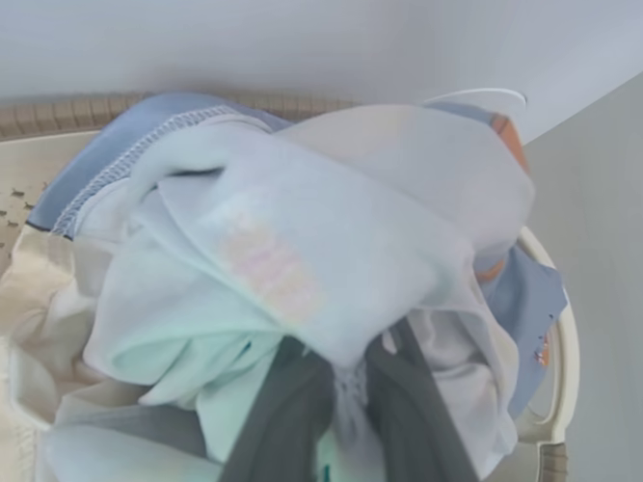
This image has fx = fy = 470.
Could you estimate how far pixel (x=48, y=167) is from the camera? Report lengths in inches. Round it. Maybe 8 in.
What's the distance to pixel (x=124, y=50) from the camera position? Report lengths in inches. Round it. Close to 6 in.
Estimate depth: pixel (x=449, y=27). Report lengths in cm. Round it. Roughly 18 cm from the viewpoint.
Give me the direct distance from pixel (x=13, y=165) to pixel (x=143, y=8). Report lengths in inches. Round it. About 4 in.
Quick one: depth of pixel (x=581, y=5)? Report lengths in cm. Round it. Around 19 cm.
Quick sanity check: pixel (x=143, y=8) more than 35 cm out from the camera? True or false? False
